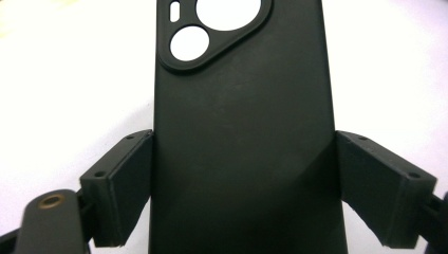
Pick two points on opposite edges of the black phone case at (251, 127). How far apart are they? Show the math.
True size: about 7.2 cm
Edges: (154, 127), (334, 127)
Size in the image = 334 - 154 = 180 px
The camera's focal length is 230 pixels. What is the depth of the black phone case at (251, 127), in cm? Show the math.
Distance = focal length * true size / size in the image = 230 * 7.2 / 180 = 9.2 cm
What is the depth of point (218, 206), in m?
0.087
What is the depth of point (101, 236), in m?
0.066
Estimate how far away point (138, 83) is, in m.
0.188
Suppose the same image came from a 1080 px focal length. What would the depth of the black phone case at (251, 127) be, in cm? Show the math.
Distance = focal length * true size / size in the image = 1080 * 7.2 / 180 = 43.2 cm
